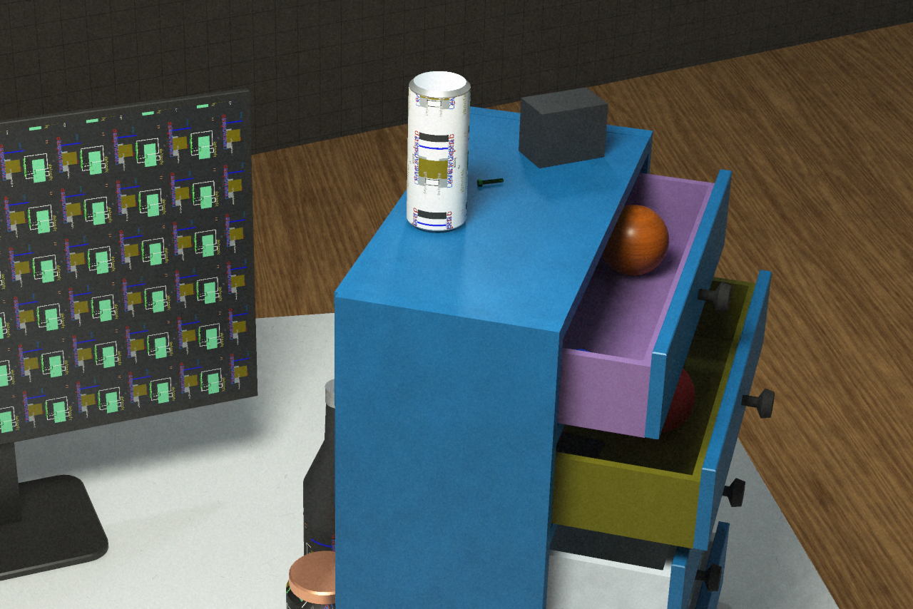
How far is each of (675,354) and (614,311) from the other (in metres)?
0.173

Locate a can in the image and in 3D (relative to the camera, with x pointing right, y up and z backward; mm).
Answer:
[438,151], at (-16, 131, -1632)

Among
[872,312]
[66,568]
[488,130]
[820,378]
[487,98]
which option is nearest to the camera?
[488,130]

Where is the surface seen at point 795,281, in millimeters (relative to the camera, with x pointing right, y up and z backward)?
(724, 50, -4072)

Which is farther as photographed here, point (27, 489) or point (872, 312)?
point (872, 312)

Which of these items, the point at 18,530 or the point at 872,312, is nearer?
the point at 18,530

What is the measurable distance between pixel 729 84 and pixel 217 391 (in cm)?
310.7

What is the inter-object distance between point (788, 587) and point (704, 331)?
357 millimetres

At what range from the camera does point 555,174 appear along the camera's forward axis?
1.788 metres

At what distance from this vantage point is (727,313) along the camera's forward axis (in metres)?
1.914

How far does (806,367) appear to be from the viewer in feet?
12.317

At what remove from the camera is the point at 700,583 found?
1971 millimetres

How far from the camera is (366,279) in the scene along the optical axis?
5.231ft

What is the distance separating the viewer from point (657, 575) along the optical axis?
1.643m

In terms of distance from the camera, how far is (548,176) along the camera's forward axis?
1784mm

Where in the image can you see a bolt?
(482, 182)

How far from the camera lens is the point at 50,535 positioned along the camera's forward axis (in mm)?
2140

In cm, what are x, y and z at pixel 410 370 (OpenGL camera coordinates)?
(-3.8, -5.5, -158.0)

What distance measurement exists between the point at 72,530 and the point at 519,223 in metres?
0.742
